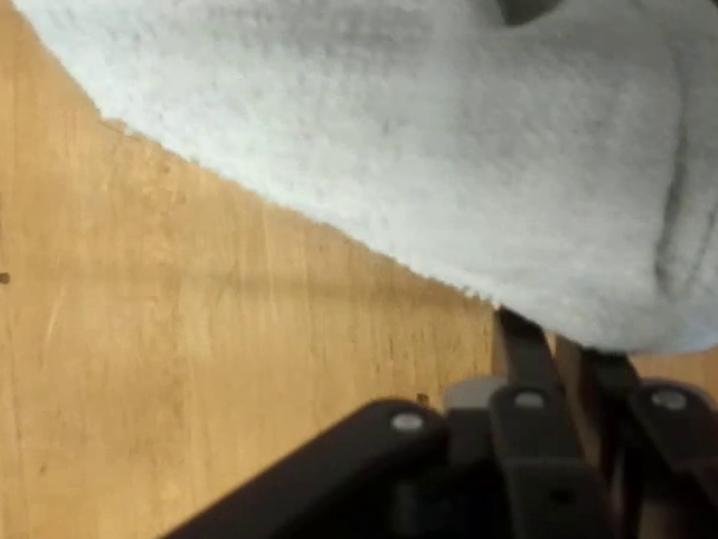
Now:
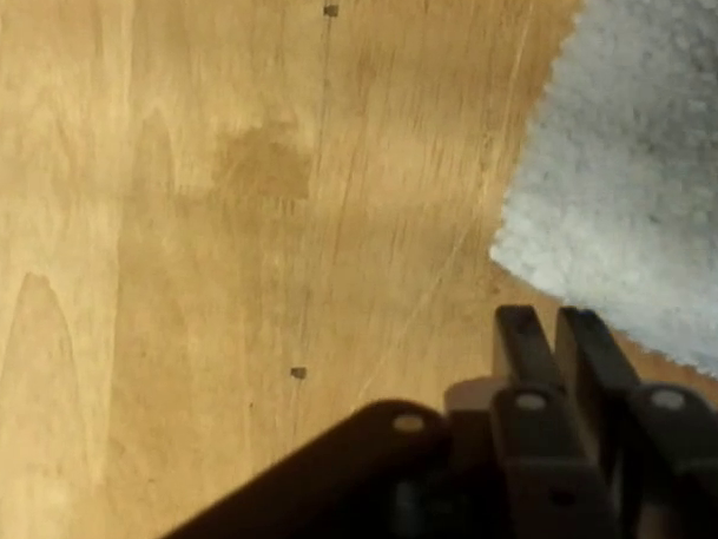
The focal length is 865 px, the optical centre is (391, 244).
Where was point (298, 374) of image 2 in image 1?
[3, 279]
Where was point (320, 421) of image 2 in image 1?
[30, 321]
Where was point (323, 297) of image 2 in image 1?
[13, 200]
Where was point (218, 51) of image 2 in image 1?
out of view
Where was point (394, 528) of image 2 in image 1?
on the gripper
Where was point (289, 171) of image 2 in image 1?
out of view
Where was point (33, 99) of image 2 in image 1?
out of view
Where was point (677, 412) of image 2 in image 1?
on the gripper
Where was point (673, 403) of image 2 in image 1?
on the gripper
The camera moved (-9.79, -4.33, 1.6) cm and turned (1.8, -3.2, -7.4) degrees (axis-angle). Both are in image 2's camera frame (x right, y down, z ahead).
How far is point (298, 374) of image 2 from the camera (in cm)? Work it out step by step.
Match in image 1: (3, 279)
Lens distortion: small
Corrected for the turn = (3, 279) rotated by (-1.8, 3.2, 7.4) degrees = (56, 259)
Disparity in x = 56 - 298 = -242 px
Pixels from centre = 56 - 391 = -335 px
Depth = (focal length · move right - pixels from centre · move ahead) / disparity = (865 · (-9.79) - (-335) · 1.6) / (-242) = (-8468.35 - (-536)) / (-242) = -7932.35 / (-242) = 32.8 cm
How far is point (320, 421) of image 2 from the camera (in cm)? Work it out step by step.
Match in image 1: (30, 321)
Lens distortion: small
Corrected for the turn = (30, 321) rotated by (-1.8, 3.2, 7.4) degrees = (76, 303)
Disparity in x = 76 - 320 = -244 px
Pixels from centre = 76 - 391 = -315 px
Depth = (focal length · move right - pixels from centre · move ahead) / disparity = (865 · (-9.79) - (-315) · 1.6) / (-244) = (-8468.35 - (-504)) / (-244) = -7964.35 / (-244) = 32.6 cm
